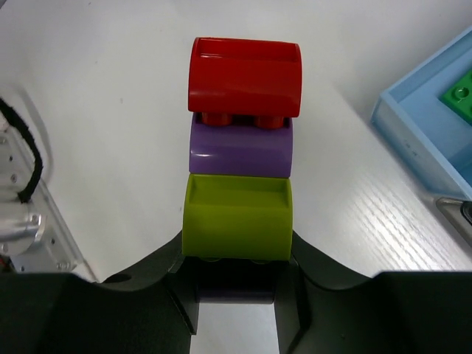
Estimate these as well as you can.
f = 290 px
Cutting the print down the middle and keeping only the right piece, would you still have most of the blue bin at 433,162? yes
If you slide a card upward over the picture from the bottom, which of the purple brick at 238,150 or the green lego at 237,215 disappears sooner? the green lego
